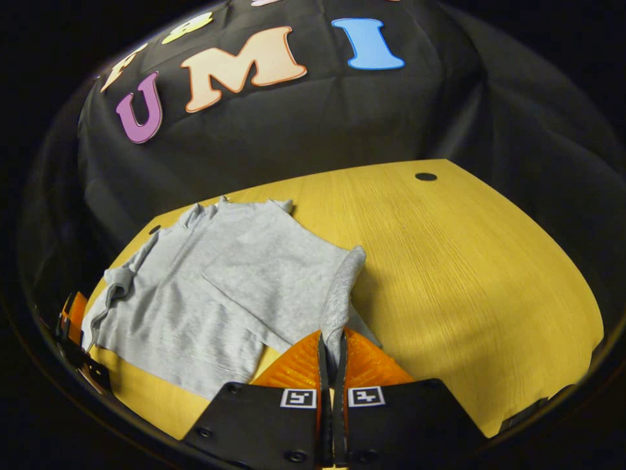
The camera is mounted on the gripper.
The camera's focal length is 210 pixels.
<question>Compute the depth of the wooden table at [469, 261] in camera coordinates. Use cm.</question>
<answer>I'd say 23.5 centimetres.</answer>
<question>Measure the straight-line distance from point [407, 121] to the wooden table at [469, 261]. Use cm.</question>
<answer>54.4 centimetres</answer>
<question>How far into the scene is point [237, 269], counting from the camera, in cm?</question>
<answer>29.5 centimetres from the camera.</answer>
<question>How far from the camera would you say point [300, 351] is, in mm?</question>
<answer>Looks like 104 millimetres.</answer>
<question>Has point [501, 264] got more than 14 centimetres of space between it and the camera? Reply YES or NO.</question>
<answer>YES.</answer>
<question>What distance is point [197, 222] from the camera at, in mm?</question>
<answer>523 millimetres.</answer>
